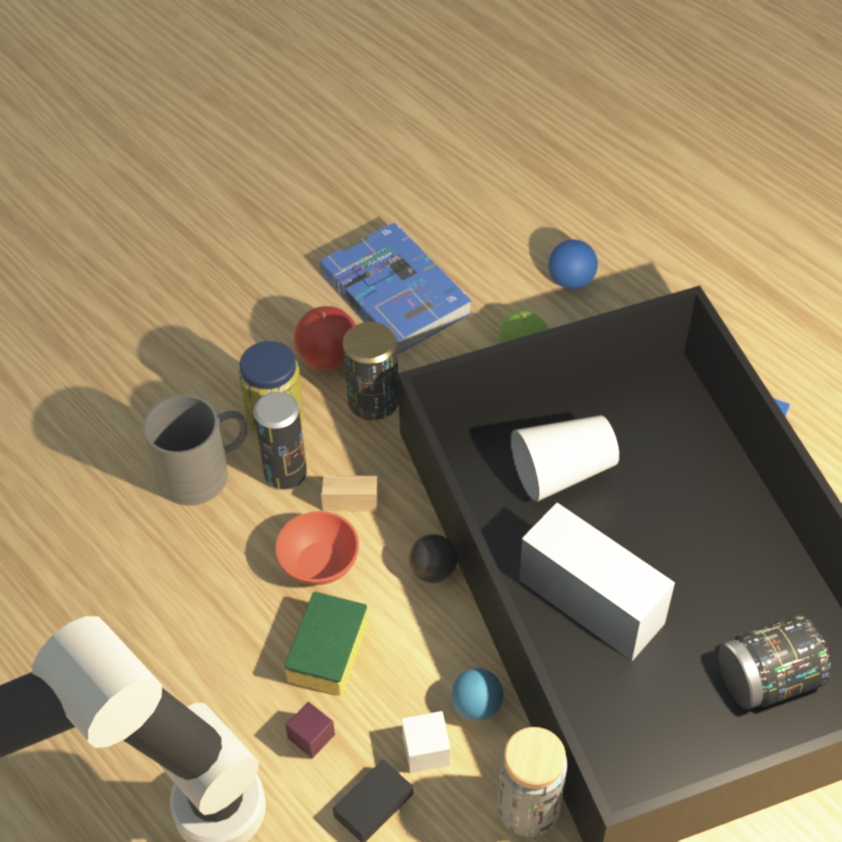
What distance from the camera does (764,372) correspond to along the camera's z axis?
191.6cm

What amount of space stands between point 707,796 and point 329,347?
2.414 feet

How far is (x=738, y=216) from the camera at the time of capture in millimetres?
2087

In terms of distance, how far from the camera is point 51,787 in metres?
1.586

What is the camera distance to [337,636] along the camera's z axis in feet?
5.412

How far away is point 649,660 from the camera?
1665 mm

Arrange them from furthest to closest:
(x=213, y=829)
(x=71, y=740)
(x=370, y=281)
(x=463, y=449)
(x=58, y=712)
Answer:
(x=370, y=281)
(x=463, y=449)
(x=71, y=740)
(x=213, y=829)
(x=58, y=712)

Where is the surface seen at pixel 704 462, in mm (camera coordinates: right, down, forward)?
(349, 51, 1828)

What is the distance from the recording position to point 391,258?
201.2cm

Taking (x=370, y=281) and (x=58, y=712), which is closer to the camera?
(x=58, y=712)

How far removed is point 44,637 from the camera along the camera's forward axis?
66.75 inches

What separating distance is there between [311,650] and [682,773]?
1.383 ft

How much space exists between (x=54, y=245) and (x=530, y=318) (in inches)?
26.89

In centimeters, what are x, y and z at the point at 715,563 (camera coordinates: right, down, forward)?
(34.5, 16.7, 174.0)

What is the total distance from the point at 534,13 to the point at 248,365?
2.976 ft

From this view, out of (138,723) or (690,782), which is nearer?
(138,723)

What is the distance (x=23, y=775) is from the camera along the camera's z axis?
159.5 cm
